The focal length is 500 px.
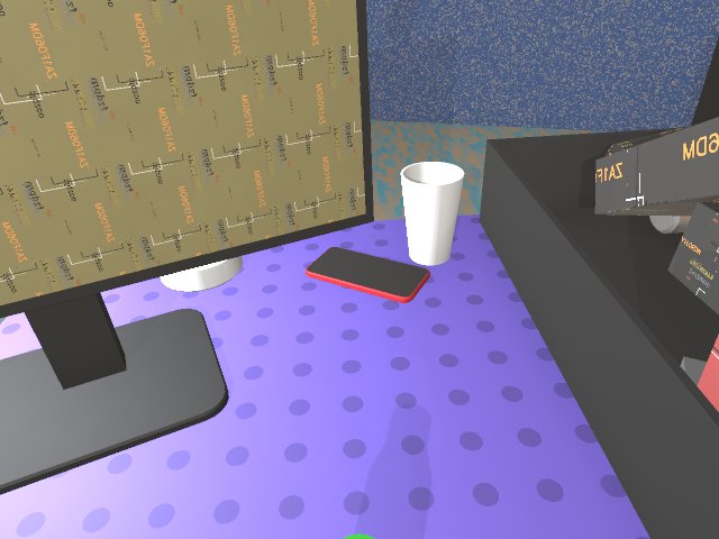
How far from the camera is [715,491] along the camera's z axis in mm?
271

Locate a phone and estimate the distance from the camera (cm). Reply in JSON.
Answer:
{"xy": [369, 274], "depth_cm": 60.8}

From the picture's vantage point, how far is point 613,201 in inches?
19.73

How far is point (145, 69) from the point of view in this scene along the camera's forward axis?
36.2cm

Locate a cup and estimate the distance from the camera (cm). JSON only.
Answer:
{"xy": [430, 209], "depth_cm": 58.3}

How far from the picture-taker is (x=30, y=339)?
21.51 inches

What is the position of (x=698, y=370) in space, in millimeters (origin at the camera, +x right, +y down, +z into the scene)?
(286, 85, 426)

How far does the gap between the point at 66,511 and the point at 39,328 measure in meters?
0.151

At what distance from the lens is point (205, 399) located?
1.469 ft

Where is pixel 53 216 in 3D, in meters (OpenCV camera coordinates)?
(-0.232, -0.040, 0.382)

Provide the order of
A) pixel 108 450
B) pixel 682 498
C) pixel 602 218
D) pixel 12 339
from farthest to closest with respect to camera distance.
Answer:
pixel 602 218 > pixel 12 339 > pixel 108 450 > pixel 682 498

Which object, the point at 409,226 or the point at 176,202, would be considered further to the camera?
the point at 409,226

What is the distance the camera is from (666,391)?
308mm

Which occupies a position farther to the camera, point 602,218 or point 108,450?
point 602,218

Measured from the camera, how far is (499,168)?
0.615 metres

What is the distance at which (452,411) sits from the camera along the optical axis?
0.435 meters

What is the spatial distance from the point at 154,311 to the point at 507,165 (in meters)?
0.440

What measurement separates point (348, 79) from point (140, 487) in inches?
14.50

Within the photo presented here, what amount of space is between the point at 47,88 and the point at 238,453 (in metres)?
0.303
